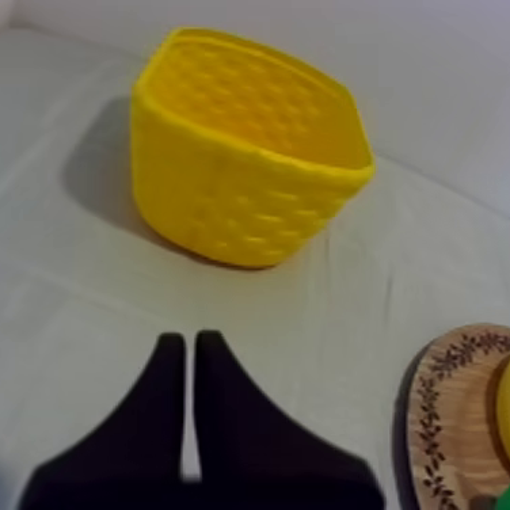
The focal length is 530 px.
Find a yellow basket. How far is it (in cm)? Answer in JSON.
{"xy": [254, 158], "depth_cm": 34.7}
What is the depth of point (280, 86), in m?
0.519
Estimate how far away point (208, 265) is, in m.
0.435
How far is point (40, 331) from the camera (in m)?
0.340
